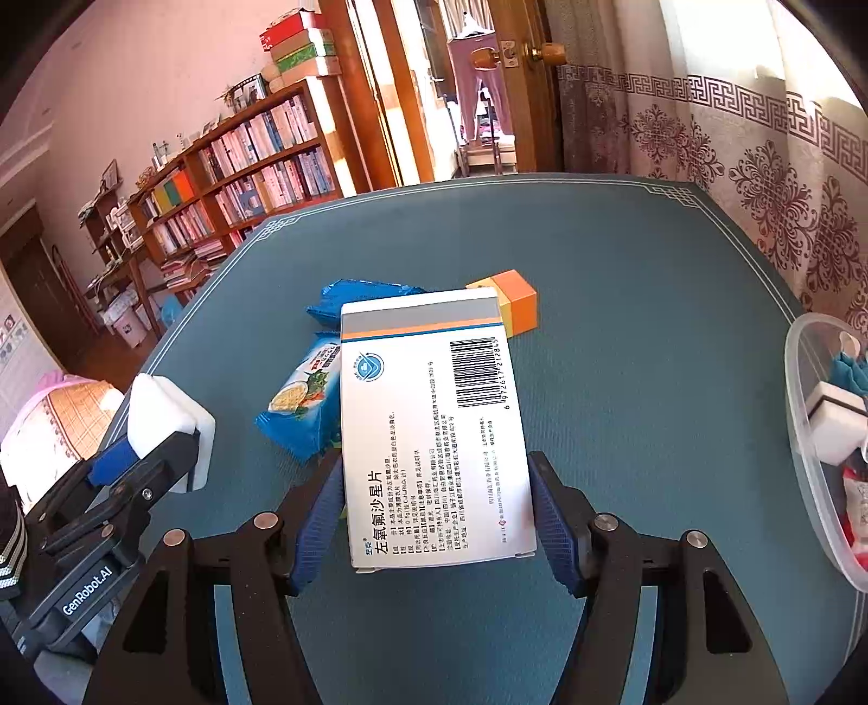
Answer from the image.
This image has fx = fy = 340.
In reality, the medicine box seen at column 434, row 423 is 6.1 centimeters wide.
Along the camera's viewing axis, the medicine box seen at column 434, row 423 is 10.9 centimeters out.
